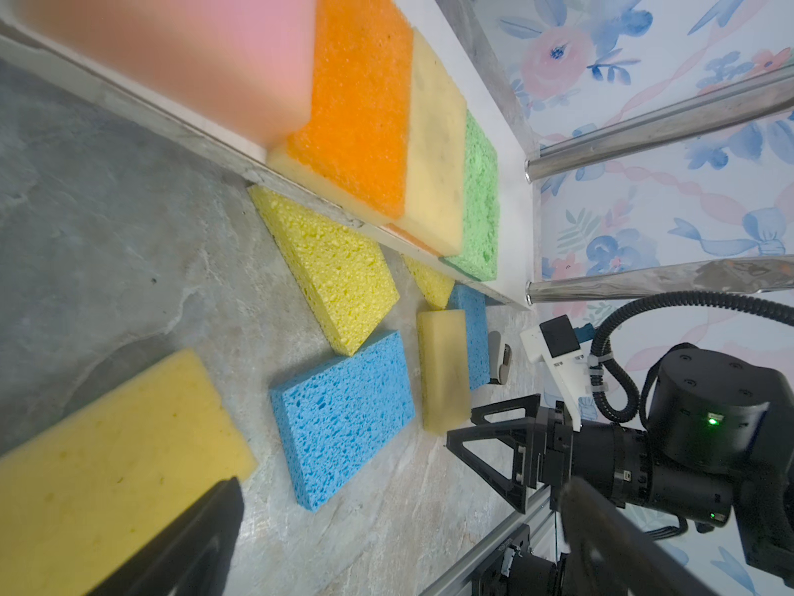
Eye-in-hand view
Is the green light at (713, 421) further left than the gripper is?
nope

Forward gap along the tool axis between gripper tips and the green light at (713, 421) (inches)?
Approx. 3.6 in.

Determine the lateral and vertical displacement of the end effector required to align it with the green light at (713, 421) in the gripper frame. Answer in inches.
7.7 in right / 2.7 in down.

